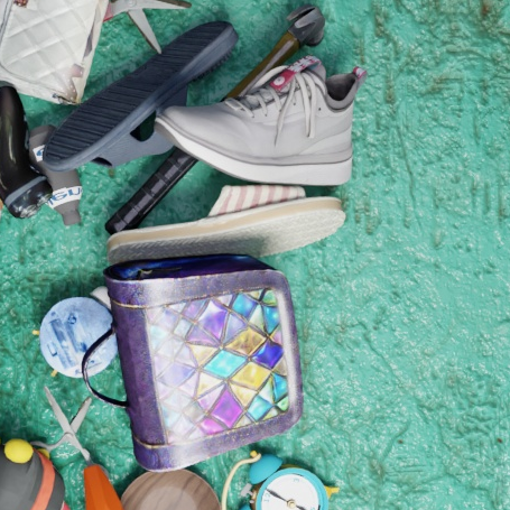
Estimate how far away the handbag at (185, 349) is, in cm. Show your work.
Edges: (185, 257), (185, 468)
Real span parallel to the image plane ≈ 22.4 cm
Apparent span = 468 − 257 = 211 px
Focal length ≈ 1030 px
Depth = focal length × real span ÷ apparent span = 1030 × 22.4 ÷ 211 = 109.3 cm
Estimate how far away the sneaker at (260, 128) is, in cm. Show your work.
Edges: (155, 120), (351, 131)
Real span parallel to the image plane ≈ 20.3 cm
Apparent span = √((351 − 155)² + (131 − 120)²) = 196 px
Depth = focal length × real span ÷ apparent span = 1030 × 20.3 ÷ 196 = 106.7 cm
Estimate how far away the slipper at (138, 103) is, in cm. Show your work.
Edges: (46, 166), (237, 34)
Real span parallel to the image plane ≈ 25.3 cm
Apparent span = √((237 − 46)² + (166 − 34)²) = 232 px
Depth = focal length × real span ÷ apparent span = 1030 × 25.3 ÷ 232 = 112.3 cm
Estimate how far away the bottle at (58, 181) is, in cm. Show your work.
Edges: (39, 126), (76, 224)
Real span parallel to the image plane ≈ 11.7 cm
Apparent span = √((76 − 39)² + (224 − 126)²) = 105 px
Depth = focal length × real span ÷ apparent span = 1030 × 11.7 ÷ 105 = 114.8 cm
